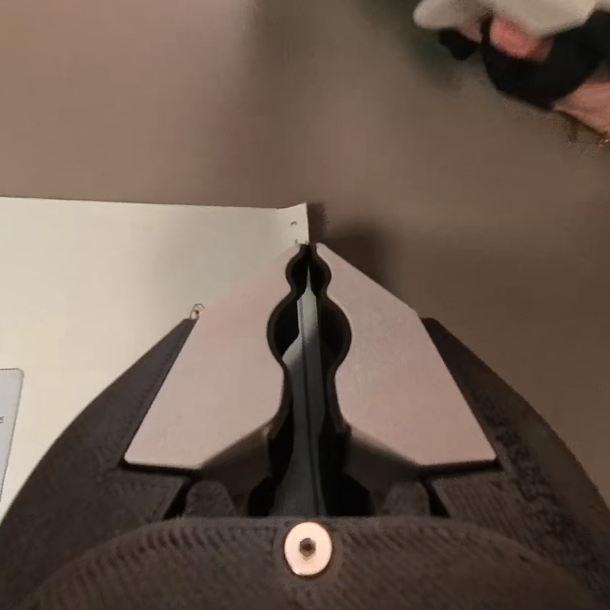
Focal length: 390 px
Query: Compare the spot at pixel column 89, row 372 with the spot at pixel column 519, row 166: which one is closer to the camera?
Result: The spot at pixel column 89, row 372
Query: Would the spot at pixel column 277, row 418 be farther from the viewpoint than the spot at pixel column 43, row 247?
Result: No
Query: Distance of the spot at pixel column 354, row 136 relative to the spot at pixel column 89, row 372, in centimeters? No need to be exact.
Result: 15 cm
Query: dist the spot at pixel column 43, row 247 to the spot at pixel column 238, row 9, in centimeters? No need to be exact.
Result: 15 cm
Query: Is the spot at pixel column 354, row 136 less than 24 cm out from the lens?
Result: Yes
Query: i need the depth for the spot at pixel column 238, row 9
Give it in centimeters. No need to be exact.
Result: 19 cm
